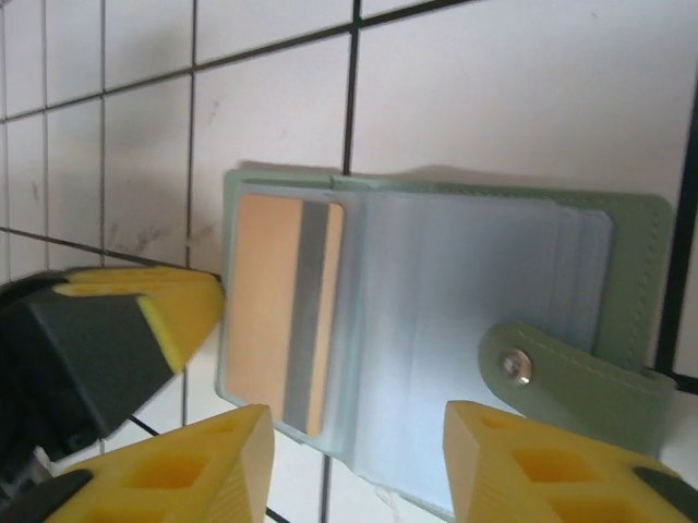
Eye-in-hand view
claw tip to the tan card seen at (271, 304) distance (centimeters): 8.5
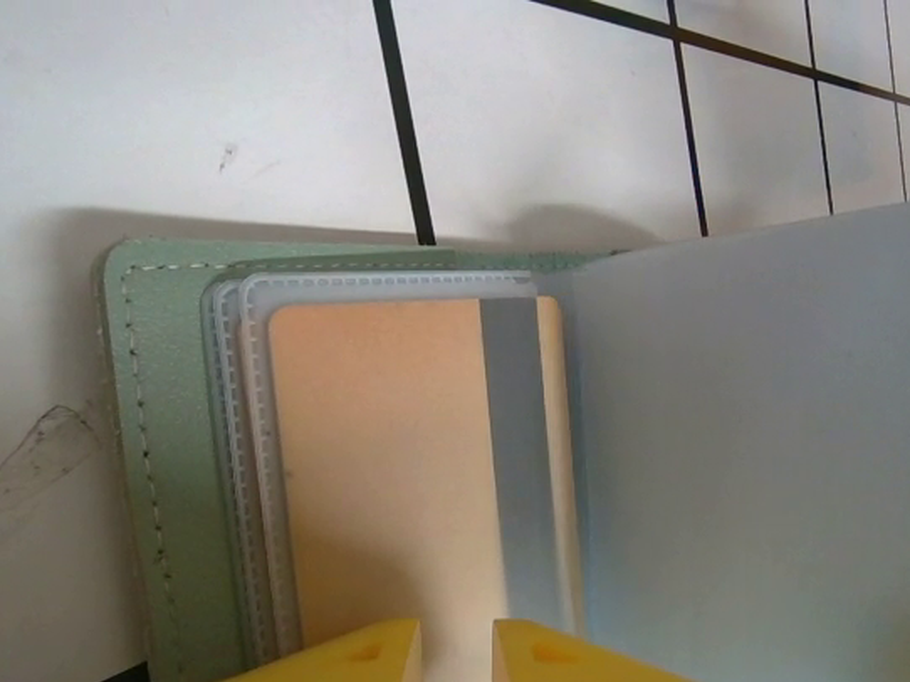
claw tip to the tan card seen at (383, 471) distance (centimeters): 2.7
